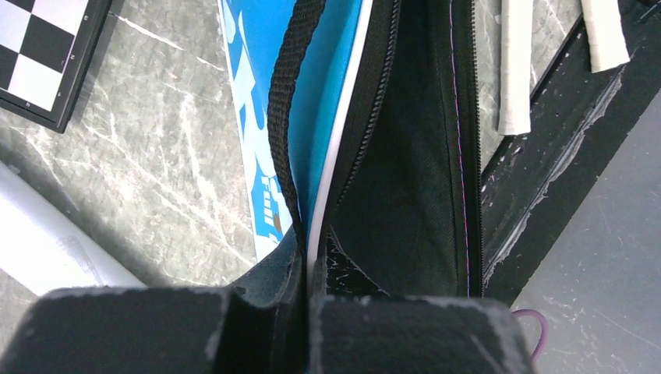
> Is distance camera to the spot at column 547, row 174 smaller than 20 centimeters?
no
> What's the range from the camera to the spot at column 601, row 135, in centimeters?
~36.7 centimeters
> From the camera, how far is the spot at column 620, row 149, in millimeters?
~373 millimeters
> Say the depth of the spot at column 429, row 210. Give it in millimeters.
~191 millimeters
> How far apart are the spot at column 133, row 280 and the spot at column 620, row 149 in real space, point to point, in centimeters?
~54.7 centimeters
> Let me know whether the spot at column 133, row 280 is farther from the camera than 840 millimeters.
no
